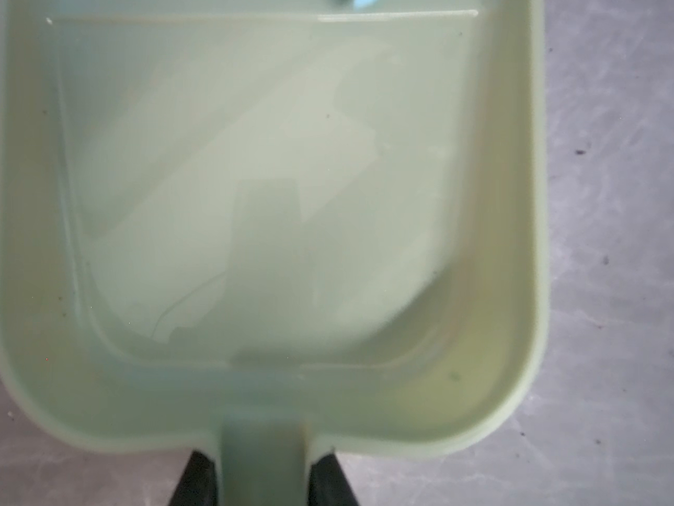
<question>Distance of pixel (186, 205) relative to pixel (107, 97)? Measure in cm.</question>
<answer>They're about 3 centimeters apart.</answer>
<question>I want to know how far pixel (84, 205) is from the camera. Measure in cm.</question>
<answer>Depth: 9 centimeters.</answer>
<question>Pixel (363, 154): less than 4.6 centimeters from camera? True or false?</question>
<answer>False.</answer>
